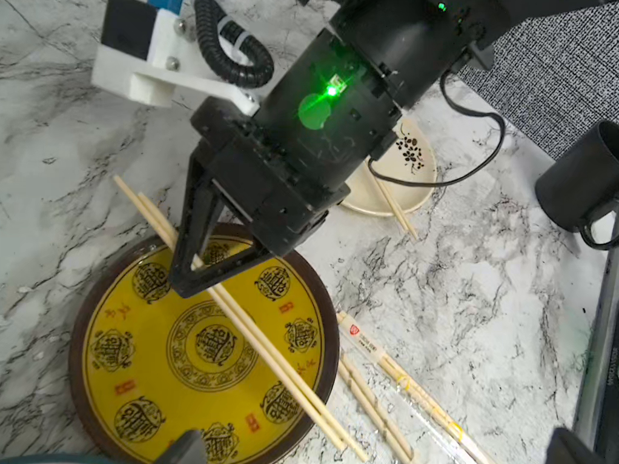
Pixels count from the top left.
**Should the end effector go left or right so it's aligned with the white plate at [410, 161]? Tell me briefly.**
Right.

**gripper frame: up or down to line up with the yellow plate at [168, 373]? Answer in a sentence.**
Move down.

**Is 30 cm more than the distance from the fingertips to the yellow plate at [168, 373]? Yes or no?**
yes

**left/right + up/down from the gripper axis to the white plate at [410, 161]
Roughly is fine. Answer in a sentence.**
The gripper should go 4 cm to the right and 5 cm down.

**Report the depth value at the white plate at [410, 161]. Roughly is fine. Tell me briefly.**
Around 41 cm.

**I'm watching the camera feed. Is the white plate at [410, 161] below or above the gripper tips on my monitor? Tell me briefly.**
The white plate at [410, 161] appears above the gripper tips in the frame.

